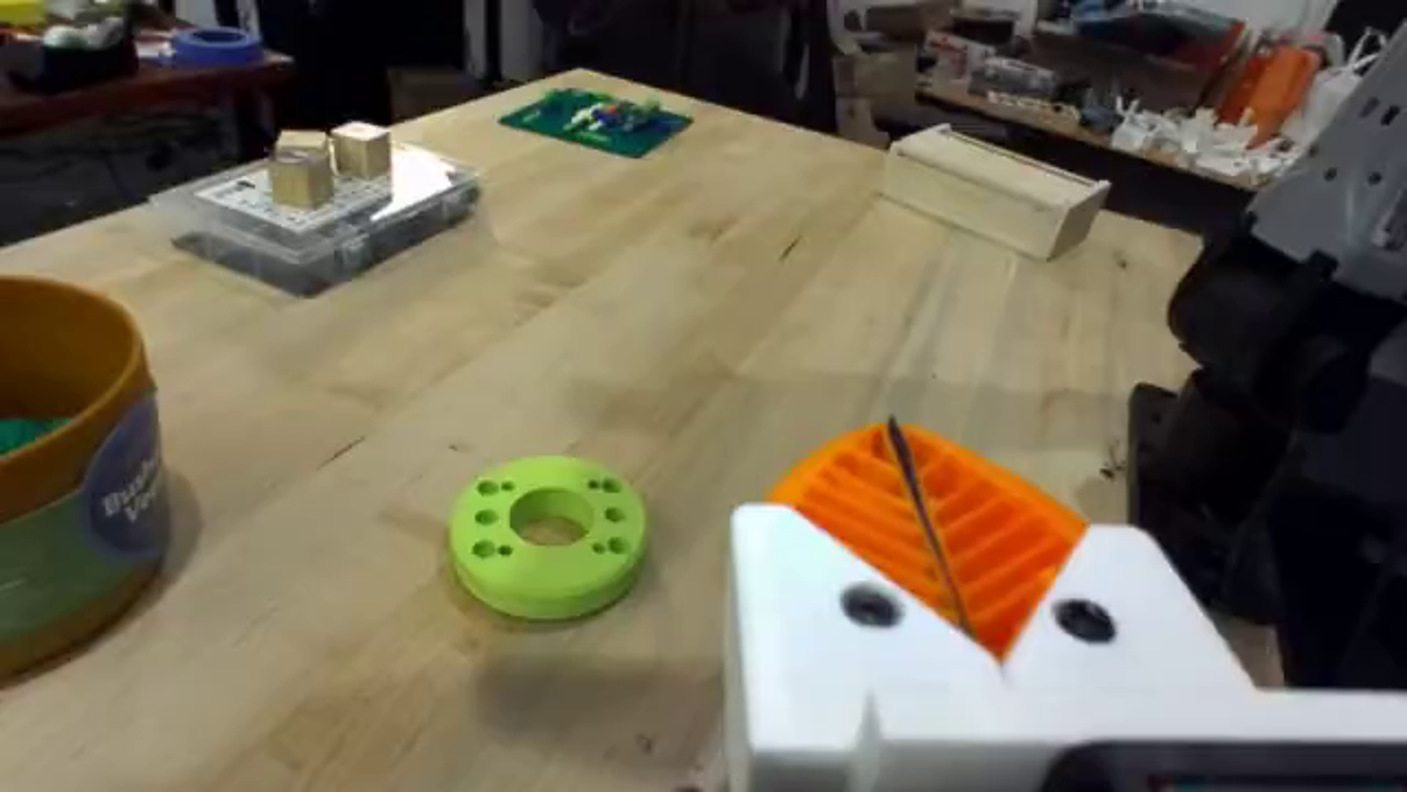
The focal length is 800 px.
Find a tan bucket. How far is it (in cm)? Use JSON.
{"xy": [56, 496], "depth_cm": 25.8}
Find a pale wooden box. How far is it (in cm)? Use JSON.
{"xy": [994, 185], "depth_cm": 73.0}
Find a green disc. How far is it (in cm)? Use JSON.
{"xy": [546, 529], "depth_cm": 37.5}
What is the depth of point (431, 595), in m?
0.340
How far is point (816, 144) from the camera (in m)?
0.912
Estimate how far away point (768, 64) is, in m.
1.772
